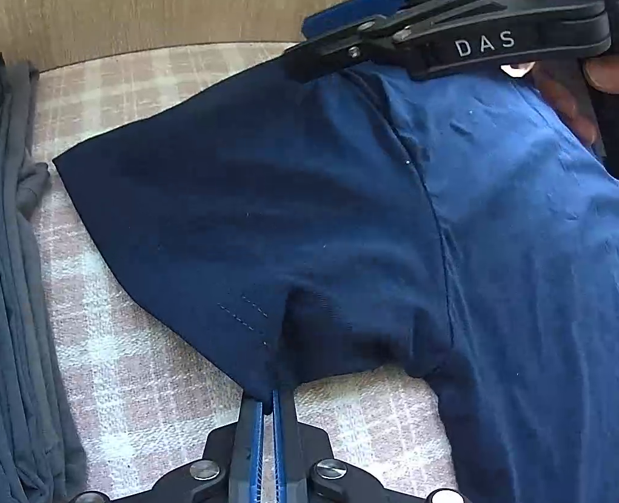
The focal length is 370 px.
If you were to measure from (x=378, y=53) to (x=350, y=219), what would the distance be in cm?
7.3

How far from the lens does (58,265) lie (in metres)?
0.137

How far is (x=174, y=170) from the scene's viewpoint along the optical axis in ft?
0.510

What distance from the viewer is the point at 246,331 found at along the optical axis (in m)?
0.132

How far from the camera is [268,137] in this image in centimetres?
16.3

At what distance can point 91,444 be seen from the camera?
0.357ft

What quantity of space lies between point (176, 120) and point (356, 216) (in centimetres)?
9.4

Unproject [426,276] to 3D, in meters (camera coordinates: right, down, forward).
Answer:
(0.053, 0.010, 0.164)

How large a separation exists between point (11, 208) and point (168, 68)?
14.1 cm

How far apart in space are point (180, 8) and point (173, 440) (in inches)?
10.13

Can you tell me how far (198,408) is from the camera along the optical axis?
0.127 metres

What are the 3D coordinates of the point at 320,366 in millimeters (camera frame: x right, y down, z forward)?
(5, 45, 143)

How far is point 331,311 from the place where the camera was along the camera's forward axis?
0.143 m

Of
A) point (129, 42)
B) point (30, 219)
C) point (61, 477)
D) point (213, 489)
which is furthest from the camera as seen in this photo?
point (129, 42)

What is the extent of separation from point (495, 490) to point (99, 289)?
0.208m

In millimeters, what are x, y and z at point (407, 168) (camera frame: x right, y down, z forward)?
(50, -42, 181)

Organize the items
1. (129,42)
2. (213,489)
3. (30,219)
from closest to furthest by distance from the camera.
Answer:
(213,489)
(30,219)
(129,42)

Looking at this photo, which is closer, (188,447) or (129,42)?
(188,447)

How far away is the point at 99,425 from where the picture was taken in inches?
4.46

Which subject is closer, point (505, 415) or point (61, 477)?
point (61, 477)

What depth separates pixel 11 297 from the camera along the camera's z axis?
11.2 cm

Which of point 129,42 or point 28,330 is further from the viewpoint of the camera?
point 129,42

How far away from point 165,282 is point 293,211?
0.201 feet
